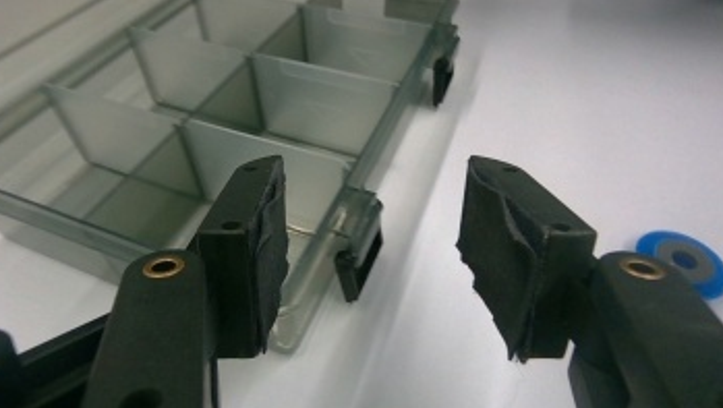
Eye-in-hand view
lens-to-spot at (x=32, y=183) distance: 17.8 cm
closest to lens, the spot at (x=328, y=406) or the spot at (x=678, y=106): The spot at (x=328, y=406)
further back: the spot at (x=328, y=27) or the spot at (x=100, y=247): The spot at (x=328, y=27)
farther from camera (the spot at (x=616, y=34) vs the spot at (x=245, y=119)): The spot at (x=616, y=34)
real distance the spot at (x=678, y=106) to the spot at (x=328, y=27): 18.0 cm
